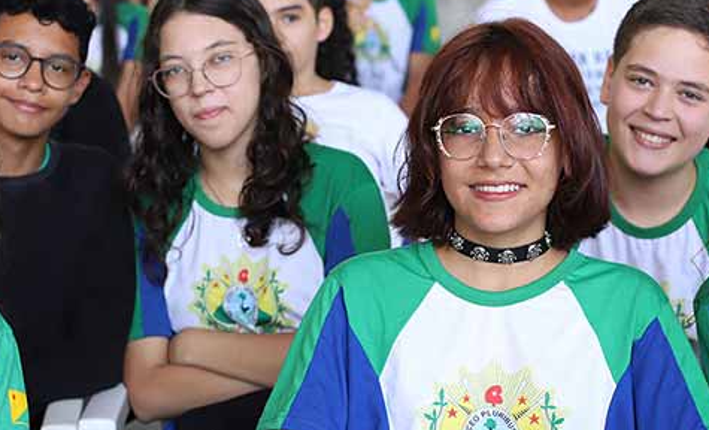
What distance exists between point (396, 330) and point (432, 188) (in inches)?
9.0

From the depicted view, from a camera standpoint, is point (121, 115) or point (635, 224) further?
point (121, 115)

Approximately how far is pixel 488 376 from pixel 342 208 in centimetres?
84

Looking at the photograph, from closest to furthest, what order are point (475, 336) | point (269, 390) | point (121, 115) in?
1. point (475, 336)
2. point (269, 390)
3. point (121, 115)

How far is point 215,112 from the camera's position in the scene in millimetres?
3013

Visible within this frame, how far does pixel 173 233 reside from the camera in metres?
3.03

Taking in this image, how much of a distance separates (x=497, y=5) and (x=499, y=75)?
3.08 m

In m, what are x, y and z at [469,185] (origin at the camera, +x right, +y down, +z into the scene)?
(0.17, -0.04, 2.32)

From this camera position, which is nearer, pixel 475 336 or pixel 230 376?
pixel 475 336

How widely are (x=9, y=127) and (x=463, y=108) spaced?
3.80ft

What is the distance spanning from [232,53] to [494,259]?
3.02ft

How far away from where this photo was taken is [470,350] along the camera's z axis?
2305 mm

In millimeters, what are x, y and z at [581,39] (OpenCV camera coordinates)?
(748, -577, 5229)

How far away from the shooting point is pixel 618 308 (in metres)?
2.32

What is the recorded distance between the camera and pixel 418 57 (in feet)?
20.2

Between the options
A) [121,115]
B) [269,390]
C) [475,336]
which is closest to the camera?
[475,336]

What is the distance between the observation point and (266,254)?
3.03m

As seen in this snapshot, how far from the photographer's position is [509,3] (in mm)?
5310

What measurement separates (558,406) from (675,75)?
0.98 m

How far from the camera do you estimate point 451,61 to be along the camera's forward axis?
2354 millimetres

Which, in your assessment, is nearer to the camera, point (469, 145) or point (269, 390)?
point (469, 145)

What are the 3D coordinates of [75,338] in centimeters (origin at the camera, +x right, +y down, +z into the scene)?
(-53, 23, 300)

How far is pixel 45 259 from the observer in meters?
3.08
